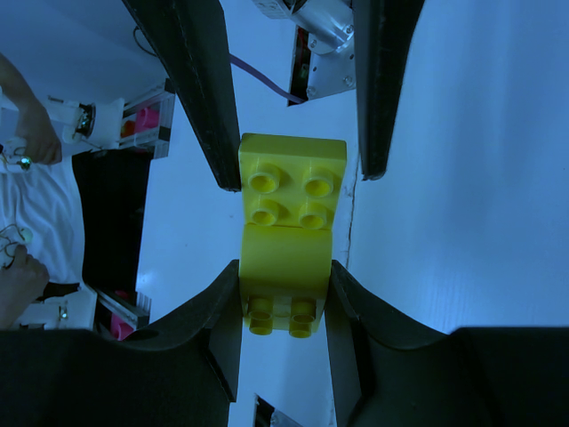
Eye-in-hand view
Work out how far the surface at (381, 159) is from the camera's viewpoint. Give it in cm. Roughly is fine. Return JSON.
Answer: {"estimate_cm": 10}
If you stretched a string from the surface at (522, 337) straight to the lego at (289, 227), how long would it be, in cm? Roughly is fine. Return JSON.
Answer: {"estimate_cm": 9}
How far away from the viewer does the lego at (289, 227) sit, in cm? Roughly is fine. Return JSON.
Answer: {"estimate_cm": 12}
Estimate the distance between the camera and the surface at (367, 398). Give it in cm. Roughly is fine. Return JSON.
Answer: {"estimate_cm": 7}
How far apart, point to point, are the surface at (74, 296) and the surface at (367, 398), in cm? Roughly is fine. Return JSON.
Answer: {"estimate_cm": 109}
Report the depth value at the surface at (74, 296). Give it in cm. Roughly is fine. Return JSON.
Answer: {"estimate_cm": 95}
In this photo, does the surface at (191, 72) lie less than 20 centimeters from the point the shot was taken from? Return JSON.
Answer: {"estimate": true}
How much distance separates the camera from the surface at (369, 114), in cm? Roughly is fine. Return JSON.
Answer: {"estimate_cm": 9}
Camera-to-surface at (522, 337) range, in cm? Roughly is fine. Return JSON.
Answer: {"estimate_cm": 3}
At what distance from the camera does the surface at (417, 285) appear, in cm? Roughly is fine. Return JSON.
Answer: {"estimate_cm": 34}
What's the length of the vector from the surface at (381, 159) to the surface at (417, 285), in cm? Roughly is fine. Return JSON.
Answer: {"estimate_cm": 27}
